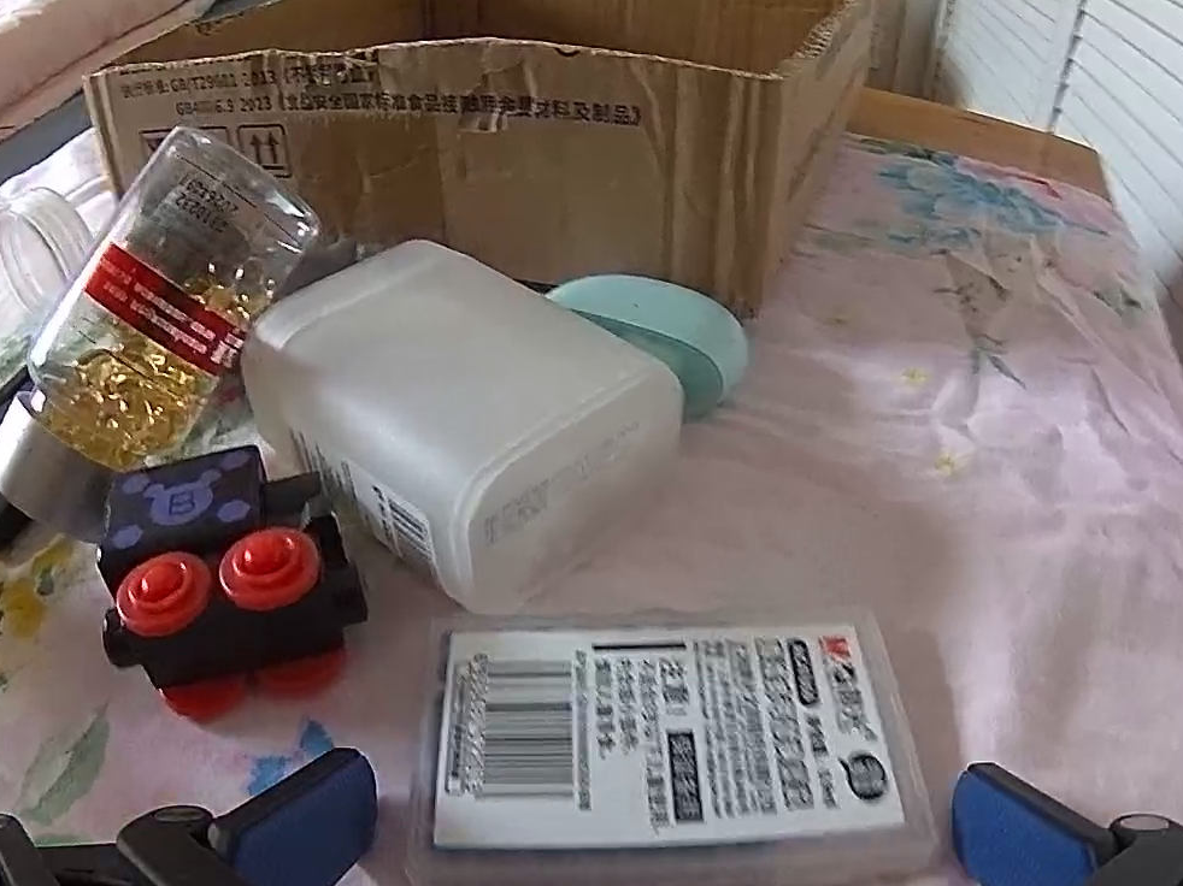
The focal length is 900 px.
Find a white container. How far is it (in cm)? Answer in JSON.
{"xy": [458, 418], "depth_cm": 16.3}
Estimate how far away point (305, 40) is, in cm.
34.8
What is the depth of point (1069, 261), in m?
0.306
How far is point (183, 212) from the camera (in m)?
0.160
